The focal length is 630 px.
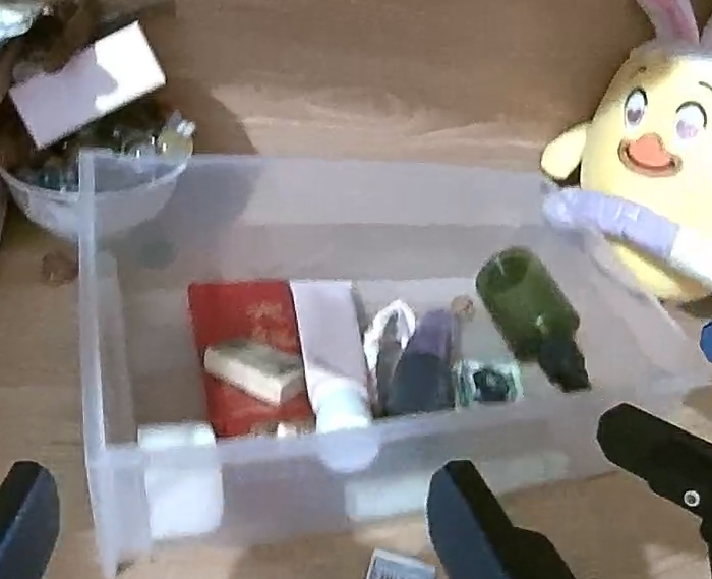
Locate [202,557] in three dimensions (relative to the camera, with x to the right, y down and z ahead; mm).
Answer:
(-53, 98, 209)

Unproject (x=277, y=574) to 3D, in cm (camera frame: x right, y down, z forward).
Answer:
(-2.6, 10.5, 21.3)

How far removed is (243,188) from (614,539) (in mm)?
243

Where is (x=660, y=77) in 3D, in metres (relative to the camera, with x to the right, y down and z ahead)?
(0.206, -0.137, 0.363)

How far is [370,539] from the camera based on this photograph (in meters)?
0.23

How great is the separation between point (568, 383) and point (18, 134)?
304mm

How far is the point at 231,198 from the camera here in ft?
0.96

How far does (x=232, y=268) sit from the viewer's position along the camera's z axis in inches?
12.57

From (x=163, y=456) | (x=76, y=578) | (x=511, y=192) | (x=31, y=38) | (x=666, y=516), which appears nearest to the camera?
(x=163, y=456)

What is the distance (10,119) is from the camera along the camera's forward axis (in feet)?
0.89

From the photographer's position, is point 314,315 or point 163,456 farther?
point 314,315

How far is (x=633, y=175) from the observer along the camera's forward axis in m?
0.38

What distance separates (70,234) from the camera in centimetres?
29.1

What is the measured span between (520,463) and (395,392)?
0.198ft

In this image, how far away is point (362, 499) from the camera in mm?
214

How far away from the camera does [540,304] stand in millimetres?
317

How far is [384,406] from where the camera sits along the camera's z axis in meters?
0.26

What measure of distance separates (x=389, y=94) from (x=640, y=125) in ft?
0.56

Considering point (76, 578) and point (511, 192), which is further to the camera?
point (511, 192)

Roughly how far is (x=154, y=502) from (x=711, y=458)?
0.16 metres

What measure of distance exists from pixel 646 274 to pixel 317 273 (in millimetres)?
217

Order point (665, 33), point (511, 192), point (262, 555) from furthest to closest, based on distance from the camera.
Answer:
1. point (665, 33)
2. point (511, 192)
3. point (262, 555)

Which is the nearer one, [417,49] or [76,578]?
[76,578]
